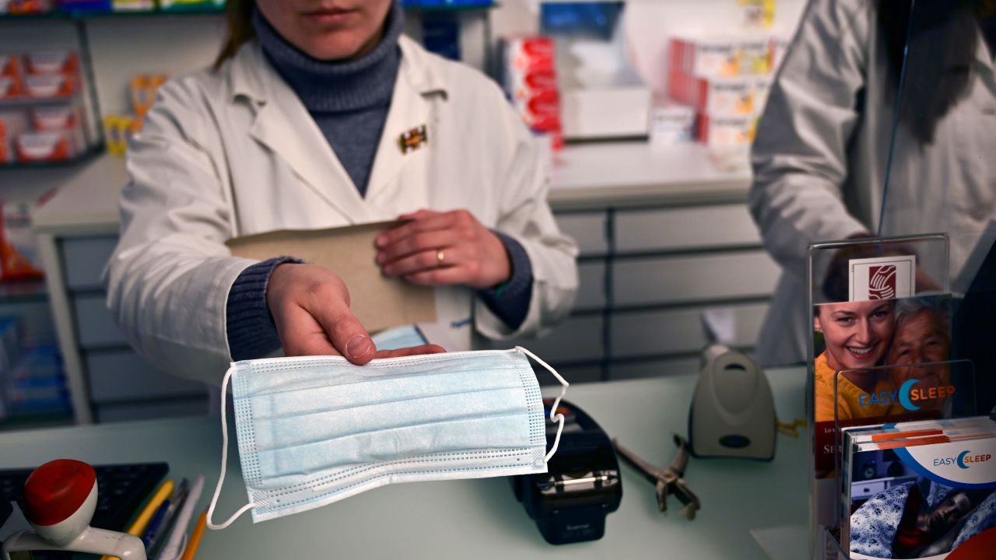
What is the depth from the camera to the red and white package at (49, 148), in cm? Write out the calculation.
Edge pixels: (16, 151), (75, 149)
Actual size parallel to the image plane ≈ 19.0 cm
Size in the image = √((75 − 16)² + (151 − 149)²) = 59 px
Focal length ≈ 780 px
Depth = focal length × actual size / size in the image = 780 × 19.0 / 59 = 251.2 cm
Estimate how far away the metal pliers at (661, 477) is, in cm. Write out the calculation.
Edge pixels: (611, 438), (694, 518)
Actual size parallel to the image plane ≈ 12.8 cm
Size in the image = √((694 − 611)² + (518 − 438)²) = 115 px
Depth = focal length × actual size / size in the image = 780 × 12.8 / 115 = 86.8 cm
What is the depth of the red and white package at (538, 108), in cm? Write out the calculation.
Edge pixels: (517, 107), (560, 107)
Actual size parallel to the image plane ≈ 14.6 cm
Size in the image = 560 − 517 = 43 px
Depth = focal length × actual size / size in the image = 780 × 14.6 / 43 = 264.8 cm
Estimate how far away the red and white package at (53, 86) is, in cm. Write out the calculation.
Edge pixels: (24, 87), (75, 85)
Actual size parallel to the image plane ≈ 16.3 cm
Size in the image = √((75 − 24)² + (87 − 85)²) = 51 px
Depth = focal length × actual size / size in the image = 780 × 16.3 / 51 = 249.3 cm
